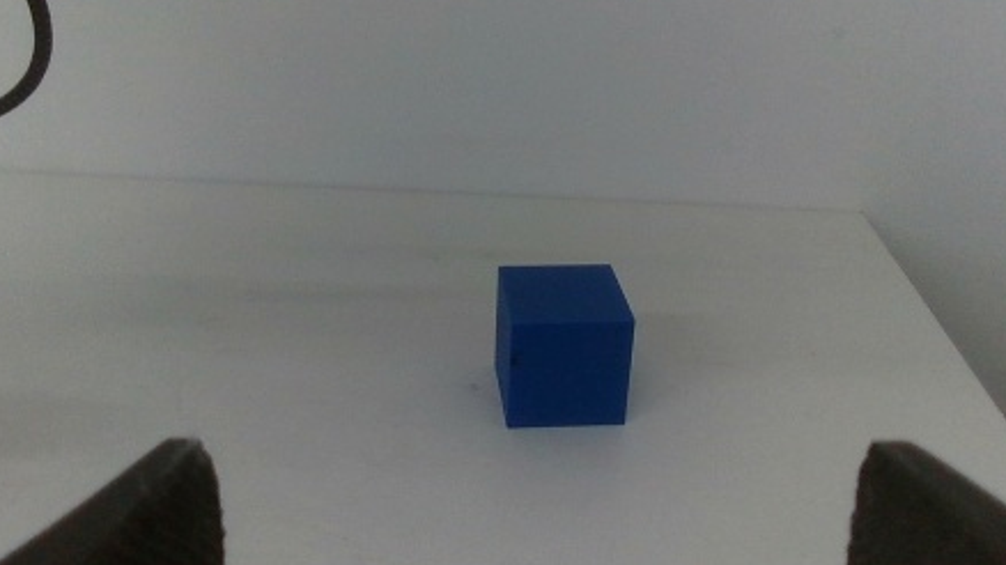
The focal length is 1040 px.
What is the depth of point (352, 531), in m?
0.37
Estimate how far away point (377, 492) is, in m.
0.39
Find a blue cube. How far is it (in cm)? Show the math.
Position in the image: (566, 345)
Edge pixels: (566, 265), (566, 426)
Span in pixels = 426 − 265 = 161 px
Real span ≈ 6.9 cm
Distance = focal length × real span ÷ span in pixels = 1040 × 6.9 ÷ 161 = 44.6 cm
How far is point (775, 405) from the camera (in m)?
0.45
